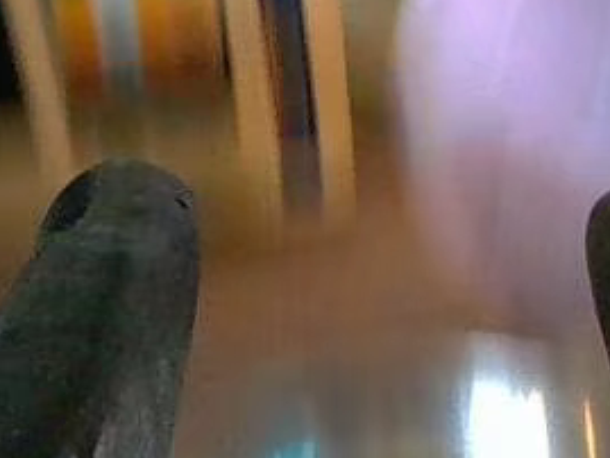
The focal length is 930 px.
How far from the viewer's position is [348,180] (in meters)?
0.400

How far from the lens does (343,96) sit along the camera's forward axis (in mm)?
386

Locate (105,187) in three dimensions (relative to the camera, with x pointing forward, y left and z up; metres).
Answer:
(0.096, 0.021, 0.004)

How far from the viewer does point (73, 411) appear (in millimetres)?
62

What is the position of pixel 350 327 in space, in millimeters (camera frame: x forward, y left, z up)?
(373, -19, -40)

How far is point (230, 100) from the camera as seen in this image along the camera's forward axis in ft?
1.234

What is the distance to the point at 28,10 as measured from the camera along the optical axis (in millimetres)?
351

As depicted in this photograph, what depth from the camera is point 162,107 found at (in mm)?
374

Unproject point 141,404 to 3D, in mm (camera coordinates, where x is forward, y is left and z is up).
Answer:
(71, 13, -14)

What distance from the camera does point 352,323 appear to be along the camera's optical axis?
375 millimetres

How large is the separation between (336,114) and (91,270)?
317mm

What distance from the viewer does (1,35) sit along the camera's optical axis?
357 millimetres

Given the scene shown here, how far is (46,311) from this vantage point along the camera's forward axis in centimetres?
7.1
